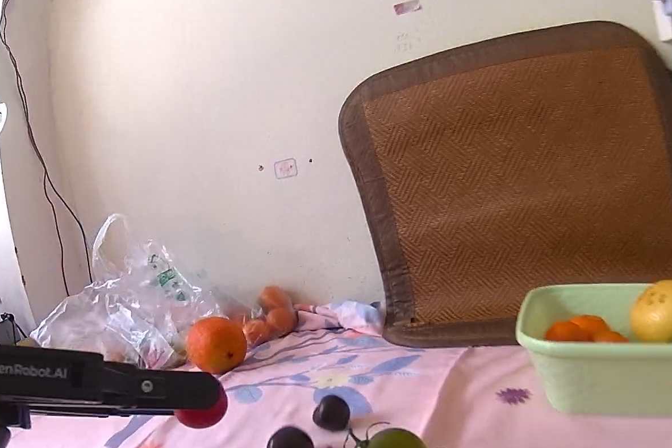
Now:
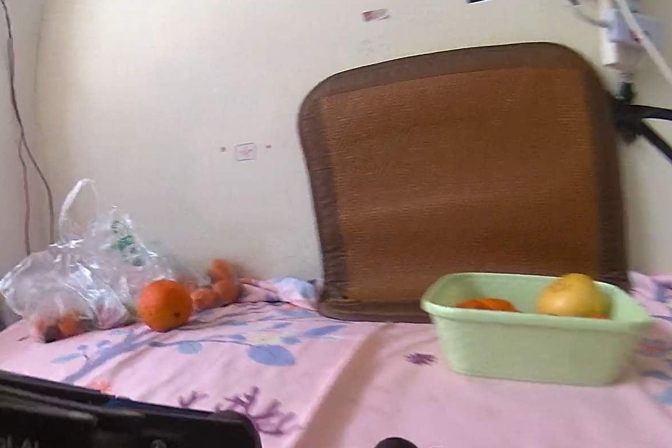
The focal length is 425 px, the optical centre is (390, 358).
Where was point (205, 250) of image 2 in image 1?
[254, 278]
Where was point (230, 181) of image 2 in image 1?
[273, 202]
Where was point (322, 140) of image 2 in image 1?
[369, 149]
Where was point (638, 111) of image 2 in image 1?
out of view
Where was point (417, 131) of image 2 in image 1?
[474, 130]
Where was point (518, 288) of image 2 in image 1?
[607, 300]
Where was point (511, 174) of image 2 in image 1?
[582, 170]
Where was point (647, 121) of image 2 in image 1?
out of view
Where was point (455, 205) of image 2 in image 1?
[524, 209]
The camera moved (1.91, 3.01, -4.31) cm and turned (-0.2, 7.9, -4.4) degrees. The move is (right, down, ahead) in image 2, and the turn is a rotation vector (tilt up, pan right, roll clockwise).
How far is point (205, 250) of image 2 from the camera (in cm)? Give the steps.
Same point in image 1: (254, 278)
Lens distortion: too large to triangulate
Estimated depth: about 60.0 cm
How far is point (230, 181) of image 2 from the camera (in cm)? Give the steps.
Same point in image 1: (273, 202)
Lens distortion: too large to triangulate
Estimated depth: about 54.6 cm
